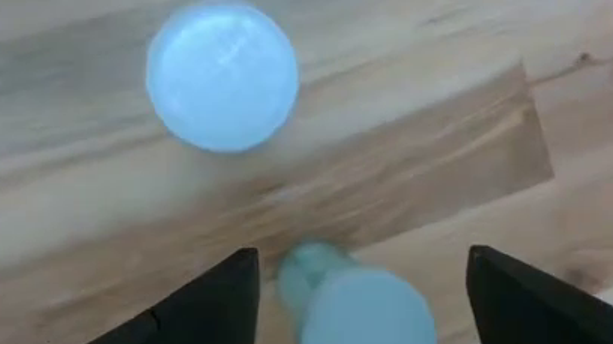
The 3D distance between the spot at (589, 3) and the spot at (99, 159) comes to 0.17 meters.
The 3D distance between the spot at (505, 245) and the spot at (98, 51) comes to 0.14 meters.
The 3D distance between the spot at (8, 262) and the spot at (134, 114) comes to 0.05 meters.
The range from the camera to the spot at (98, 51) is 0.14 meters.
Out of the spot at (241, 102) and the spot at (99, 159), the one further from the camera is the spot at (99, 159).
